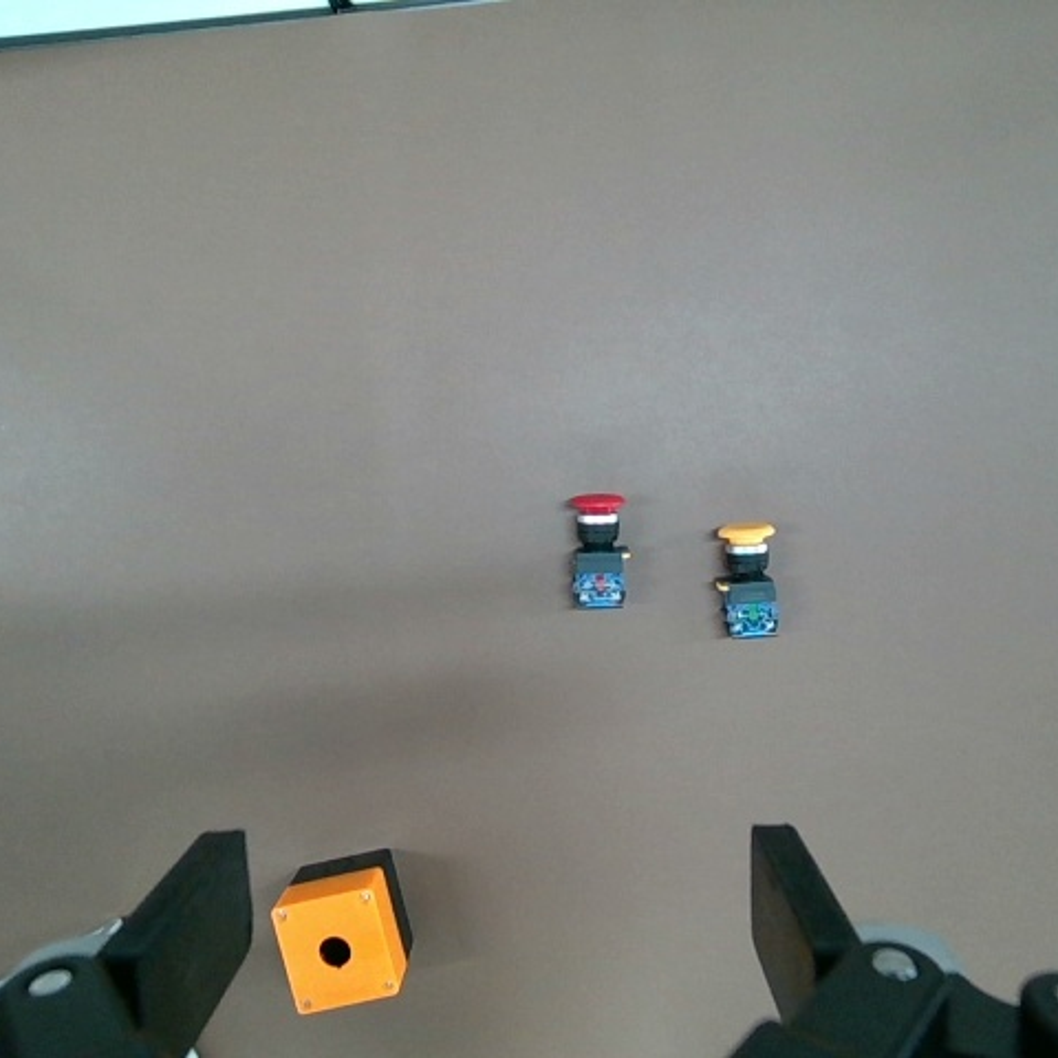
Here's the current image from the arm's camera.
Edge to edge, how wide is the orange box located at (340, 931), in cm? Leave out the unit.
8.7

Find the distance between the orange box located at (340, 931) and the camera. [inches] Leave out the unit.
22.6

